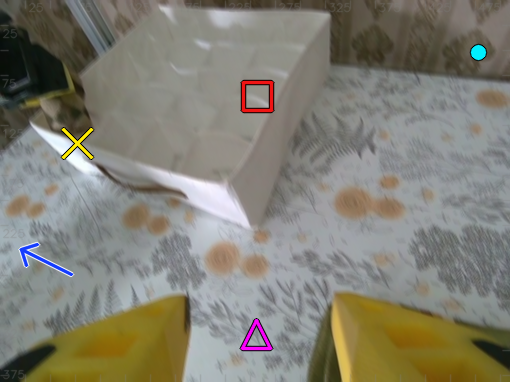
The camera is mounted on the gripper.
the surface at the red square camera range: 39.3 centimetres
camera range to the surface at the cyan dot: 46.2 centimetres
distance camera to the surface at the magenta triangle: 31.8 centimetres
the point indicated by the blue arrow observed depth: 43.6 centimetres
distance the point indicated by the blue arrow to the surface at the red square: 39.3 centimetres
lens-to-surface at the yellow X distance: 38.4 centimetres
